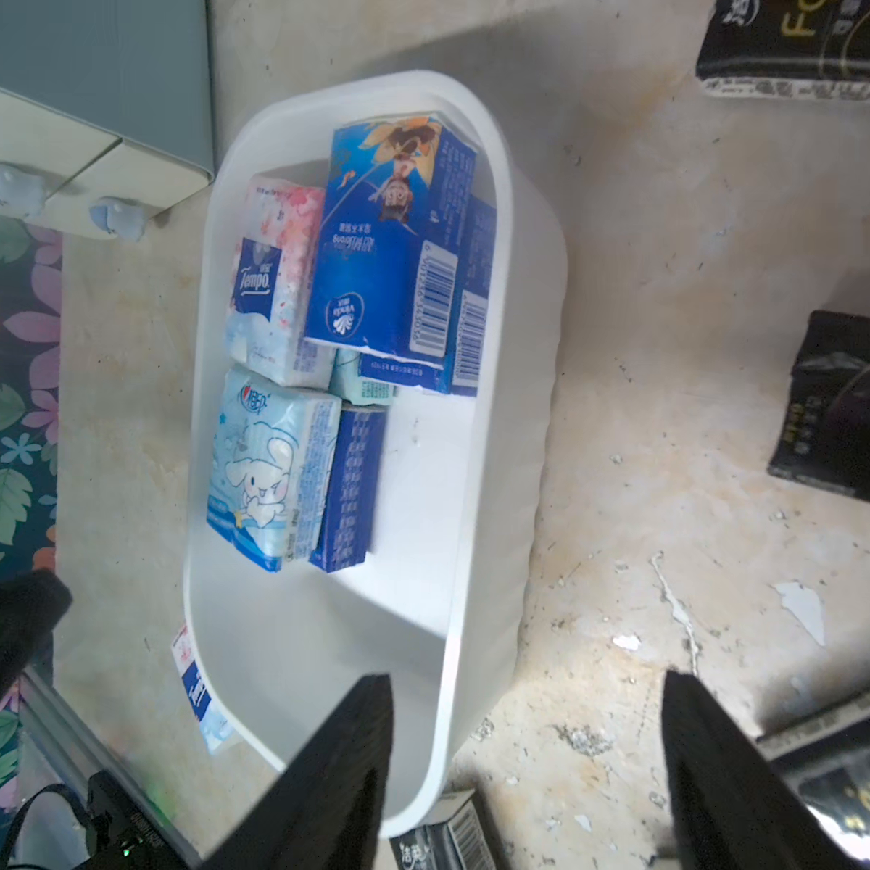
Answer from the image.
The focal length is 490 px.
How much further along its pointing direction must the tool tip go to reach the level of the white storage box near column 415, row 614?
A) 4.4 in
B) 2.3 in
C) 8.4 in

A) 4.4 in

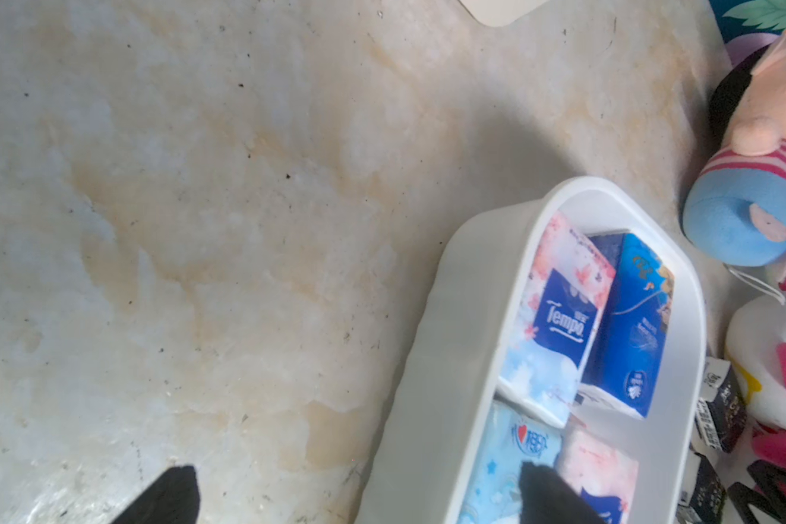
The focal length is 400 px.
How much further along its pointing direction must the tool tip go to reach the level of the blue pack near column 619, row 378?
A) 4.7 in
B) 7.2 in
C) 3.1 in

C) 3.1 in

